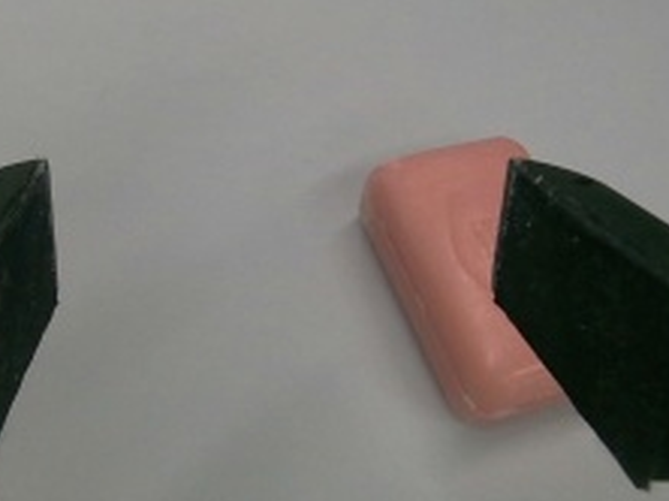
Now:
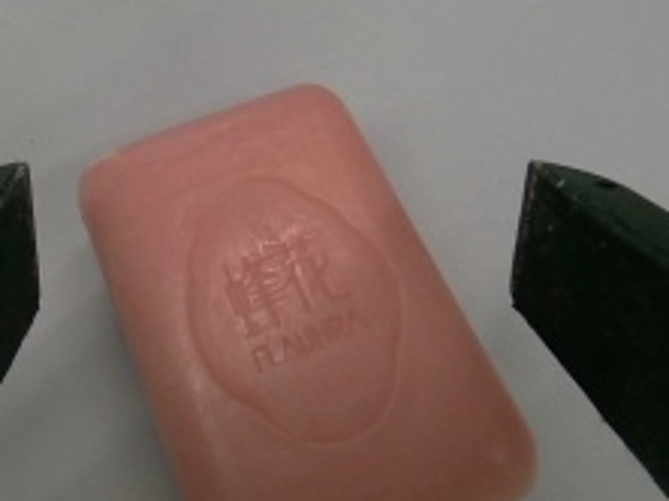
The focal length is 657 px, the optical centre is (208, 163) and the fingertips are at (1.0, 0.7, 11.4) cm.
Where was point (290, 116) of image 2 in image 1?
[497, 150]
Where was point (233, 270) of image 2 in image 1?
[476, 225]
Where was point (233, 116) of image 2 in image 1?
[463, 147]
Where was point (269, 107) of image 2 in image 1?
[483, 145]
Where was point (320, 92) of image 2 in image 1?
[511, 140]
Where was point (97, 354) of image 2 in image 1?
[360, 280]
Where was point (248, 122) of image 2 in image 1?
[473, 151]
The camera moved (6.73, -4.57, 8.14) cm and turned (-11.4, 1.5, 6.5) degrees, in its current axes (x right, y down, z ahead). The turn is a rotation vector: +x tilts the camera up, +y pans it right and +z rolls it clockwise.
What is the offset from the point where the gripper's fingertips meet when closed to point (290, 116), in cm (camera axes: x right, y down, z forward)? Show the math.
Same point in image 1: (497, 150)
Lens distortion: small
Corrected for the turn = (497, 150) rotated by (11.4, -1.5, -6.5) degrees = (474, -15)
Parallax in x = 474 − 290 = 184 px
Pixels from centre = 474 − 208 = 266 px
Depth = (focal length × move right − pixels from centre × move ahead) ÷ parallax = (657 × 6.73 − 266 × 8.14) ÷ 184 = (4421.61 − 2165.24) ÷ 184 = 2256.37 ÷ 184 = 12.3 cm
Right of the camera = (x − centre x) × depth ÷ focal length = (290 − 208) × 12.3 ÷ 657 = 1.5 cm
Down from the camera = (y − centre y) × depth ÷ focal length = (116 − 163) × 12.3 ÷ 657 = -0.9 cm
From the fingertips = (right, down, depth) − fingertips = (1.5, -0.9, 12.3) − (1.0, 0.7, 11.4) = (0.5, -1.6, 0.9) cm
Between the fingers? maybe
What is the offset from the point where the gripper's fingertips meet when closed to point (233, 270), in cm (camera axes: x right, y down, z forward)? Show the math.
Same point in image 1: (476, 225)
Lens distortion: small
Corrected for the turn = (476, 225) rotated by (11.4, -1.5, -6.5) degrees = (455, 64)
Parallax in x = 455 − 233 = 222 px
Pixels from centre = 455 − 208 = 247 px
Depth = (focal length × move right − pixels from centre × move ahead) ÷ parallax = (657 × 6.73 − 247 × 8.14) ÷ 222 = (4421.61 − 2010.58) ÷ 222 = 2411.03 ÷ 222 = 10.9 cm
Right of the camera = (x − centre x) × depth ÷ focal length = (233 − 208) × 10.9 ÷ 657 = 0.4 cm
Down from the camera = (y − centre y) × depth ÷ focal length = (270 − 163) × 10.9 ÷ 657 = 1.8 cm
From the fingertips = (right, down, depth) − fingertips = (0.4, 1.8, 10.9) − (1.0, 0.7, 11.4) = (-0.6, 1.1, -0.5) cm
Between the fingers? yes
